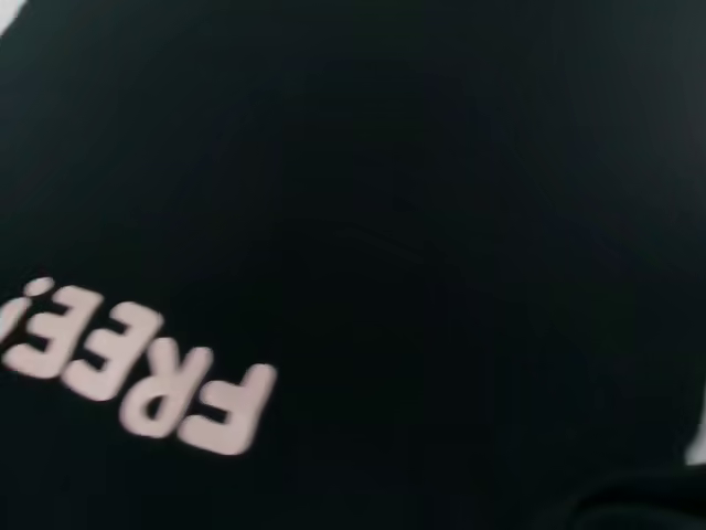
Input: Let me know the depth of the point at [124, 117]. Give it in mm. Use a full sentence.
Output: The distance between the lens and the point at [124, 117] is 456 millimeters.
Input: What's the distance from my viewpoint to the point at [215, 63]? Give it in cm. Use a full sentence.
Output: From where the picture was taken, the point at [215, 63] is about 47 centimeters away.
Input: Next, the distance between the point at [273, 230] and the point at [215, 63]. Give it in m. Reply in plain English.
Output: Straight-line distance, the point at [273, 230] to the point at [215, 63]: 0.16 meters.
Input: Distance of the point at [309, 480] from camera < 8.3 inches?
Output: no
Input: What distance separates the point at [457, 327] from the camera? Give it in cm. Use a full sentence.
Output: Looking through the camera, the point at [457, 327] is about 32 centimeters away.
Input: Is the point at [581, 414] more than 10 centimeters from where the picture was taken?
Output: yes
